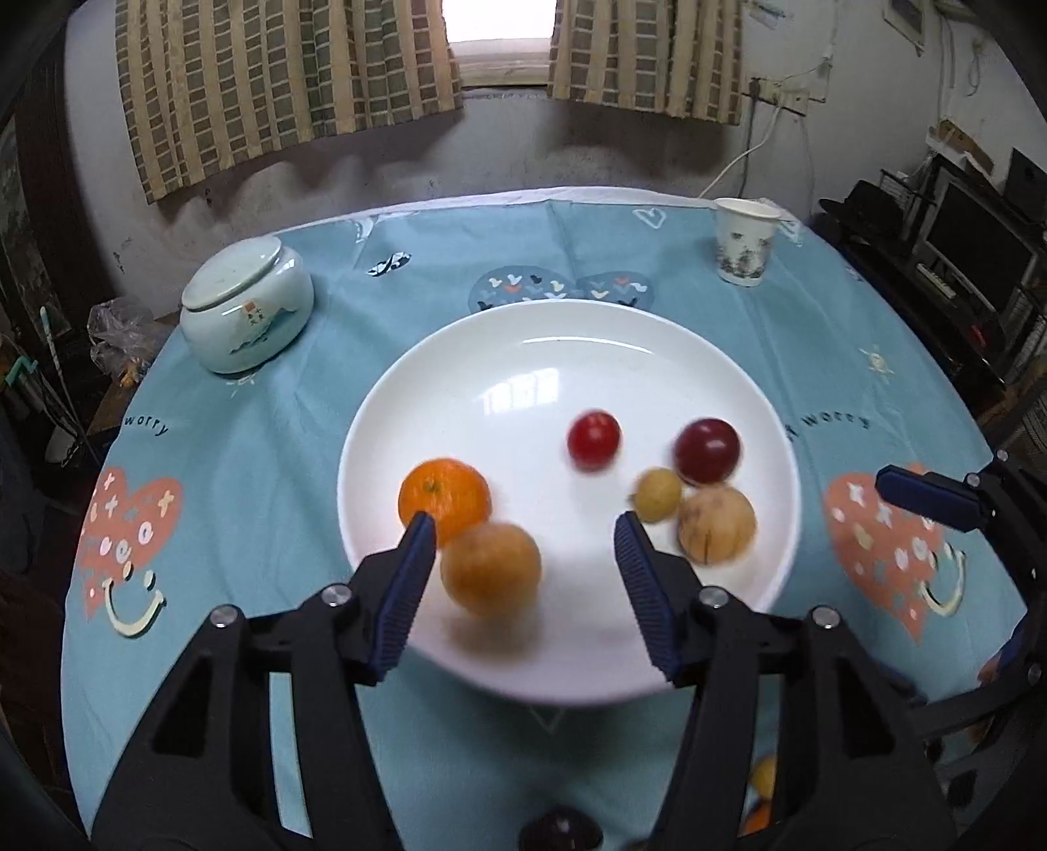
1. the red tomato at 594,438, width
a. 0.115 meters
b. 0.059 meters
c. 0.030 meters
c
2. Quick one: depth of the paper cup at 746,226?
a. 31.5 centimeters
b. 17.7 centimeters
a
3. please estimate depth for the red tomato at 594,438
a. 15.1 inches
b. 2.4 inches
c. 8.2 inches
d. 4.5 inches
c
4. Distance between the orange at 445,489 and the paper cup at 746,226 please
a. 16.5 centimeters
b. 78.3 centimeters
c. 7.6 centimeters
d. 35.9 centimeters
d
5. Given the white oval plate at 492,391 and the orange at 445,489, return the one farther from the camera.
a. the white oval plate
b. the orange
a
